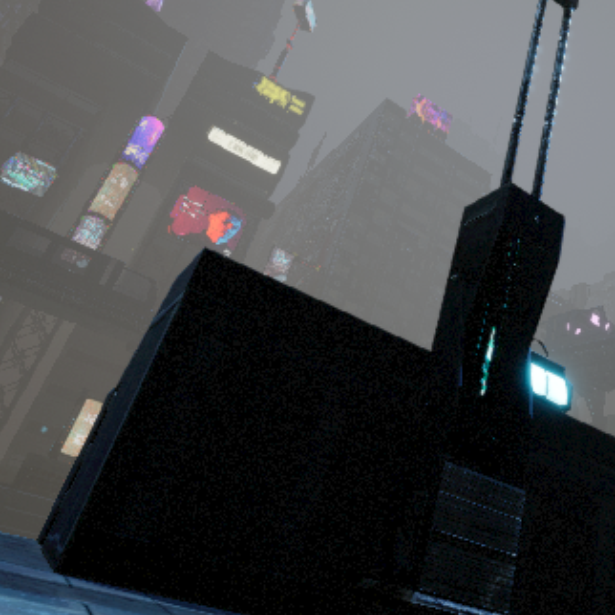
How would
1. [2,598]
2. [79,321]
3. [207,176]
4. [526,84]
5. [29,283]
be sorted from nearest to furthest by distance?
[2,598], [526,84], [29,283], [79,321], [207,176]

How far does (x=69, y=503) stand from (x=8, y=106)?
57.9m

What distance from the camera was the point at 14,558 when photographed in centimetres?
374

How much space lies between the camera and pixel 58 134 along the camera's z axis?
55480 mm

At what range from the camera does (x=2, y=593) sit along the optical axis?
2.56 meters

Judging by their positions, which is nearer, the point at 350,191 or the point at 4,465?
the point at 4,465

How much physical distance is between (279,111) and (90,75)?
60.2 ft

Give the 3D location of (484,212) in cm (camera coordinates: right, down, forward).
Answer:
(133, -72, 433)

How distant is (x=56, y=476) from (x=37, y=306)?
12.3 metres

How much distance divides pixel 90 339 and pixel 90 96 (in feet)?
74.9

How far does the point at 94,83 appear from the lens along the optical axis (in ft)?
194

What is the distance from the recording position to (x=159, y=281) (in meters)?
56.3

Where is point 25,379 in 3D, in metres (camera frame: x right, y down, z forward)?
(-20.87, 4.96, 52.97)

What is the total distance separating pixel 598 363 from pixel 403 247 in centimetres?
3044

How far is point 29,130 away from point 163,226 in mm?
13481

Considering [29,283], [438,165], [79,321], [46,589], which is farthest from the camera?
[438,165]

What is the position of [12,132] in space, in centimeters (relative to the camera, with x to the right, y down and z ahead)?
(-2460, -1556, 5694)

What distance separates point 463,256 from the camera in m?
4.39

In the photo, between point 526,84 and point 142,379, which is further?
point 526,84

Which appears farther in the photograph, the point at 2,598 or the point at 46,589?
the point at 46,589

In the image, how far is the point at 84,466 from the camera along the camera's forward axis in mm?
4554

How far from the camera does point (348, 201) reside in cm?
6718

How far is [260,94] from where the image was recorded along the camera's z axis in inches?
2581
